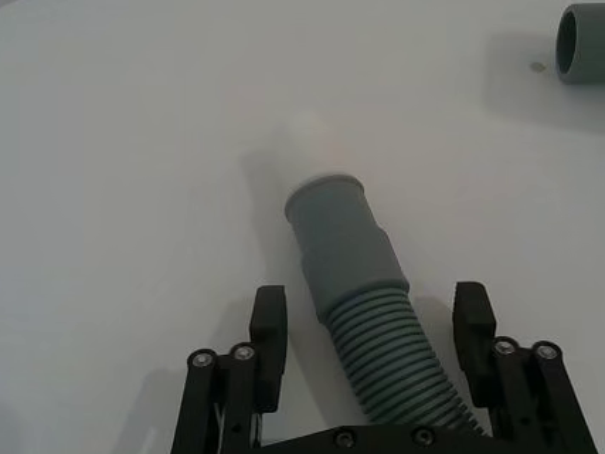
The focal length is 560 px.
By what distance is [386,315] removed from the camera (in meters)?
0.137

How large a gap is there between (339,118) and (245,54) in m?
0.039

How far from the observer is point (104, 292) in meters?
0.141

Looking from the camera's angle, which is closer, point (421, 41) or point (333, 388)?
point (333, 388)

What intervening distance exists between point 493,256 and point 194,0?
0.430 feet

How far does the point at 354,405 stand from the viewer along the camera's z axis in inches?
5.18

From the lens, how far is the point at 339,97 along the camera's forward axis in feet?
0.573

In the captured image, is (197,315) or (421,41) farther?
(421,41)

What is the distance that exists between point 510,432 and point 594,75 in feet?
0.411

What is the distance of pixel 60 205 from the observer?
15.3cm

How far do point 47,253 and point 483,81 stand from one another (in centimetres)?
14.1

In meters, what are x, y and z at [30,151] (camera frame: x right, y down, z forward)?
(-0.075, -0.021, 0.163)

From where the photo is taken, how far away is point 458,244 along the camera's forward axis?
0.150 meters

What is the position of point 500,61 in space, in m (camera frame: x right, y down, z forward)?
(0.068, -0.057, 0.188)

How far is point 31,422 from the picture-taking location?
12.5 cm

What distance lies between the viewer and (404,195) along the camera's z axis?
15.7 centimetres

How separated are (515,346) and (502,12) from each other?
13.1cm

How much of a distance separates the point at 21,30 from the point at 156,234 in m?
0.091

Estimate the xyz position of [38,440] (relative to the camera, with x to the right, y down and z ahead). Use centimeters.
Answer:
(-5.6, 4.6, 12.3)

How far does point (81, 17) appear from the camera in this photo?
0.628 feet
